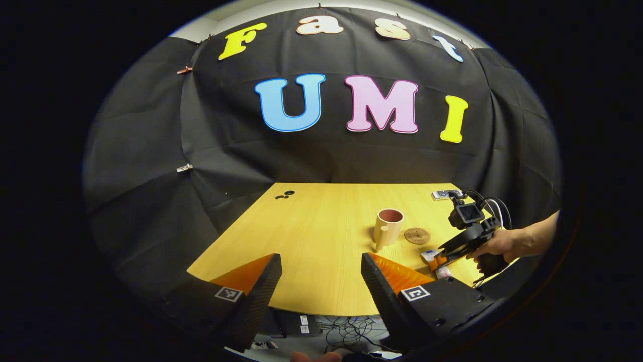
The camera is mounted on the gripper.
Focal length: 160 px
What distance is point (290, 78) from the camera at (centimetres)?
55.5 cm
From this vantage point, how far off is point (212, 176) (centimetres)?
72.2 cm
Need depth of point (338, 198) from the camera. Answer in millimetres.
691 mm
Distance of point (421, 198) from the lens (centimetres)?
63.0 cm
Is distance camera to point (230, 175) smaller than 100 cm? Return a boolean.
True
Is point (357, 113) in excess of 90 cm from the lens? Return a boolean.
False
